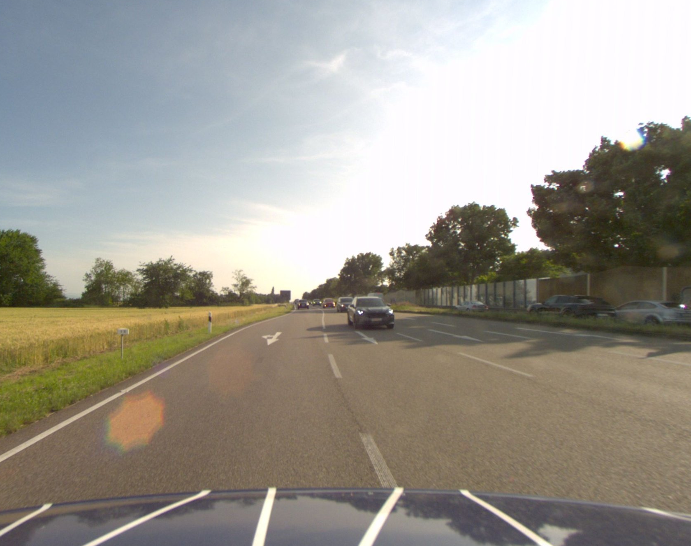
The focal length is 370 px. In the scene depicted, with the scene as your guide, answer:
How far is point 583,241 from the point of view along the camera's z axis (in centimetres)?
3501

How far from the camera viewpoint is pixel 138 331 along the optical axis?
14062 millimetres

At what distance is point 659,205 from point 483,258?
102 feet

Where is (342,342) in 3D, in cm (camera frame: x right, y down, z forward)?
(-25, 264, 1424)

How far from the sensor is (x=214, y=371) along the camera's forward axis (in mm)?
8228

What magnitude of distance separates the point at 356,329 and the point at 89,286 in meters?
70.5

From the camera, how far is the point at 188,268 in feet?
199

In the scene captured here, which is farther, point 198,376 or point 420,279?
point 420,279

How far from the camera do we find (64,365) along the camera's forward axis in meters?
8.50

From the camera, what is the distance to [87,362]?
8.68 meters

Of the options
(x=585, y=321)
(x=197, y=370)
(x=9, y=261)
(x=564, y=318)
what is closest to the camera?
(x=197, y=370)

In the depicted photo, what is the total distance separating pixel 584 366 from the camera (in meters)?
9.72

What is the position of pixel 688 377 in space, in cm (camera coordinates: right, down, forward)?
(648, 211, 864)

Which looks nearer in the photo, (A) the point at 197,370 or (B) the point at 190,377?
(B) the point at 190,377

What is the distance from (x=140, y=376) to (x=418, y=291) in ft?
232

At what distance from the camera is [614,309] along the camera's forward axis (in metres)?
20.4

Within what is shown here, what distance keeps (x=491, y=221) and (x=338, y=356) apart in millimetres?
57895

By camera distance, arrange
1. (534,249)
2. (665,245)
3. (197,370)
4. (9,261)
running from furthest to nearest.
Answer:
(9,261) → (534,249) → (665,245) → (197,370)

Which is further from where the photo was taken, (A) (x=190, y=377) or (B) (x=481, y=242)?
(B) (x=481, y=242)

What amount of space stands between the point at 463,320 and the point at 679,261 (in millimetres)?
16249

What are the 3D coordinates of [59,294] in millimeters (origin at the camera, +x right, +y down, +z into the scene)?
(-58612, 4227, 66543)

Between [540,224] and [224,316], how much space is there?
30.0 meters

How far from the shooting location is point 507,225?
6381cm
